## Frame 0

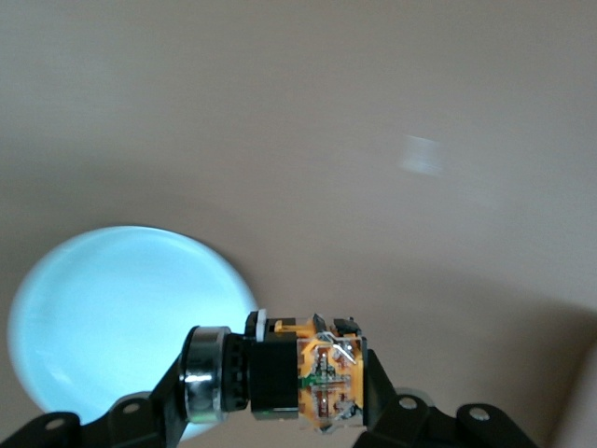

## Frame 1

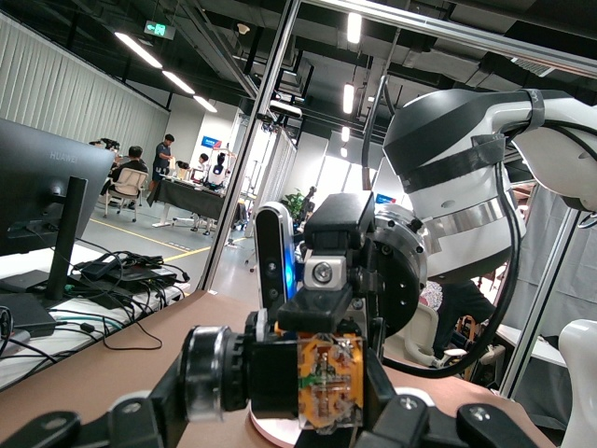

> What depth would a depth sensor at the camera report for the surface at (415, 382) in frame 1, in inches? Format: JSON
{"value_in": 47.5}
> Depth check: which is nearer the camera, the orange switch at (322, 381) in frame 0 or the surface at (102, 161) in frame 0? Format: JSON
{"value": "orange switch at (322, 381) in frame 0"}
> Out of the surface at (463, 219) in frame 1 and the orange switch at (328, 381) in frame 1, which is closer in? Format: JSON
{"value": "orange switch at (328, 381) in frame 1"}
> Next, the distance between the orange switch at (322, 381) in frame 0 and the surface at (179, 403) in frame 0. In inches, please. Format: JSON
{"value_in": 2.1}
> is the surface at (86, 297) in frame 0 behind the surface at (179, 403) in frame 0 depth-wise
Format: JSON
{"value": true}
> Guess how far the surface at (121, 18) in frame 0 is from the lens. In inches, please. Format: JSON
{"value_in": 10.6}
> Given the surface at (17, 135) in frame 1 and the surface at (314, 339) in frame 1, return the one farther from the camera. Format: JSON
{"value": "surface at (17, 135) in frame 1"}
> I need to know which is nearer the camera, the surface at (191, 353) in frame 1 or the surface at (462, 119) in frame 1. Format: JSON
{"value": "surface at (191, 353) in frame 1"}
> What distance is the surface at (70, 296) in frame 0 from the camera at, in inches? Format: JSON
{"value_in": 11.3}
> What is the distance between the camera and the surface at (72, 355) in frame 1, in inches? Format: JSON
{"value_in": 29.8}
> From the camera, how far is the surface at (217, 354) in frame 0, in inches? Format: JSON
{"value_in": 5.1}
